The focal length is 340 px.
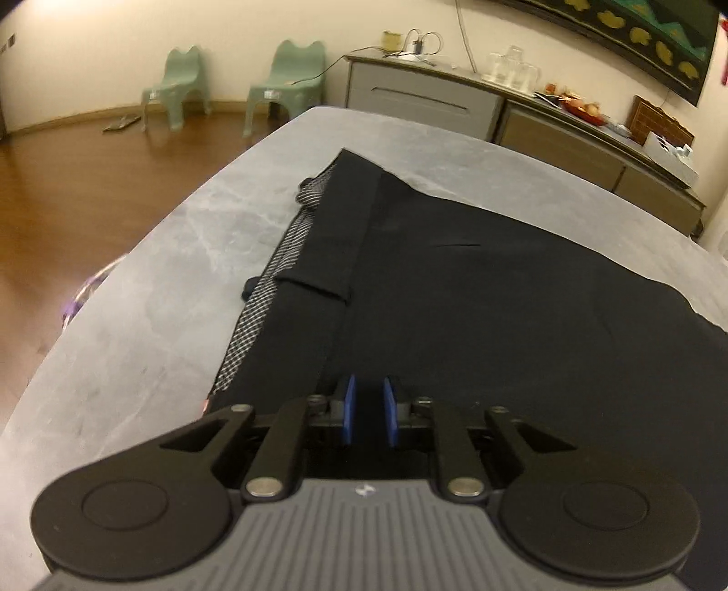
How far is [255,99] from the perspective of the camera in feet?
4.517

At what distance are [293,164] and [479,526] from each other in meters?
0.330

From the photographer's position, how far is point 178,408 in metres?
0.151

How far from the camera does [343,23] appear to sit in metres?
1.279

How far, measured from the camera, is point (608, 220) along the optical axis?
0.329 meters

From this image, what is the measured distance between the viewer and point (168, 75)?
157.3cm

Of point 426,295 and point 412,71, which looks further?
point 412,71

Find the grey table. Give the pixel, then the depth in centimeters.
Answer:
(150, 282), 20.1 centimeters

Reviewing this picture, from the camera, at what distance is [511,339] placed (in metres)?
0.193

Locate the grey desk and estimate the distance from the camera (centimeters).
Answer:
(182,255), 22.1 centimeters

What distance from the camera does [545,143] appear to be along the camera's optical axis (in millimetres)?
1143

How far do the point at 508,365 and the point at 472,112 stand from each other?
1.361 metres

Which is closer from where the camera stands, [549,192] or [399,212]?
[399,212]

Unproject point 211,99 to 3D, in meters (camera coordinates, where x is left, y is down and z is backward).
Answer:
(0.986, -1.380, -1.745)

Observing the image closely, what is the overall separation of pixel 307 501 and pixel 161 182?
162.8cm

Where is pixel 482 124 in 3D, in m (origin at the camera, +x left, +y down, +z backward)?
(-0.488, -0.778, -1.205)

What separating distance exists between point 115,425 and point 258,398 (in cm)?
8.3

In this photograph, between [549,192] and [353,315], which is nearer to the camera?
[353,315]

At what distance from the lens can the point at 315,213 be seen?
24.4 centimetres
